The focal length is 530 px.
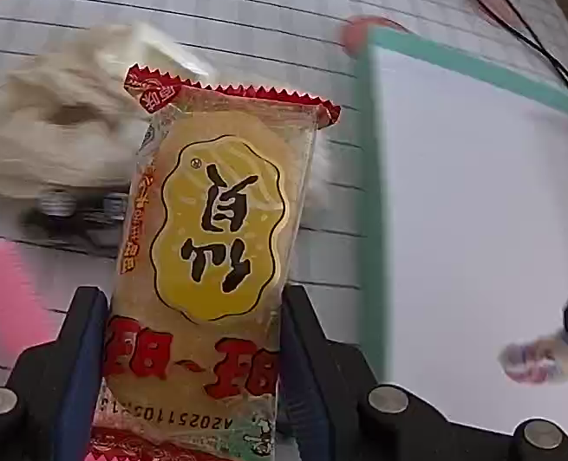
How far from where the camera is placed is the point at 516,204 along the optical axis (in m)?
0.324

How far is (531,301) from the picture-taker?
291mm

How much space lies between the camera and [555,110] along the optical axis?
37.4 cm

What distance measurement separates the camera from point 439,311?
26.8 centimetres

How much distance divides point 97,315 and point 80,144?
129 millimetres

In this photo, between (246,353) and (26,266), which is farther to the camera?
(26,266)

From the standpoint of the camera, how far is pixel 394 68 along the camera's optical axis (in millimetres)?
343

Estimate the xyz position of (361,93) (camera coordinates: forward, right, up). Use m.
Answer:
(0.320, 0.049, 0.083)

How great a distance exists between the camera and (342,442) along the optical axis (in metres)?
0.080

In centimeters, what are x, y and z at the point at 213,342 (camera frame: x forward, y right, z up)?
(11.2, -1.4, -2.4)

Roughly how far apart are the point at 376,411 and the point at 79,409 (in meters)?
0.050

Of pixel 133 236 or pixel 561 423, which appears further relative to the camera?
pixel 561 423

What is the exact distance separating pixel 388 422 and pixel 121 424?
61 millimetres

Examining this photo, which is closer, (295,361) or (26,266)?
(295,361)

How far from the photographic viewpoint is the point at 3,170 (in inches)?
8.07

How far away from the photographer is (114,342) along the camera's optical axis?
0.110m

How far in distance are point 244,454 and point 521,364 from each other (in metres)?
0.211
